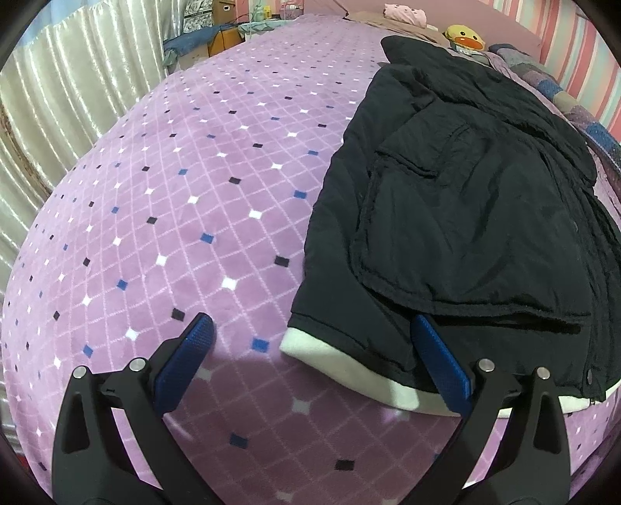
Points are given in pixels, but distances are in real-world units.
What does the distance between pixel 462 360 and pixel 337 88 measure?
344 millimetres

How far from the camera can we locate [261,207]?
0.15 m

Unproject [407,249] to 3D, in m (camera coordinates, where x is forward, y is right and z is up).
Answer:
(0.119, 0.051, -0.001)

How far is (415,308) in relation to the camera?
0.349 ft

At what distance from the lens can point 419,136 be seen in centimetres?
15.9

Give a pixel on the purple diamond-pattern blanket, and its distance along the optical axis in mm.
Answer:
[174, 194], 155 mm

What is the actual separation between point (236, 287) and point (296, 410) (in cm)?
6.9

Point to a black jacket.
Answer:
(465,186)

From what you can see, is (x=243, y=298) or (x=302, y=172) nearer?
(x=243, y=298)

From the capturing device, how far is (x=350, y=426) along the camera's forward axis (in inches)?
3.35

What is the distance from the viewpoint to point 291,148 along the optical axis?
0.19 meters

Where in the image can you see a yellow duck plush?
(464, 37)

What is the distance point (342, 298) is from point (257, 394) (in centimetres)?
5.9

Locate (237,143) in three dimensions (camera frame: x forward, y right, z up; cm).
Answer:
(19.4, -6.6, 9.4)

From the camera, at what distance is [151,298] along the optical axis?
111mm

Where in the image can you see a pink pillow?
(403, 12)

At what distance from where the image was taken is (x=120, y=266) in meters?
0.12

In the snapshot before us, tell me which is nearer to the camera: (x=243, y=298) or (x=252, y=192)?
(x=243, y=298)

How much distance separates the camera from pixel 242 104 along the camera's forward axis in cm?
24.4

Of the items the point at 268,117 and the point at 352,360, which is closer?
the point at 352,360

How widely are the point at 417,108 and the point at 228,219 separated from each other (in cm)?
19.3
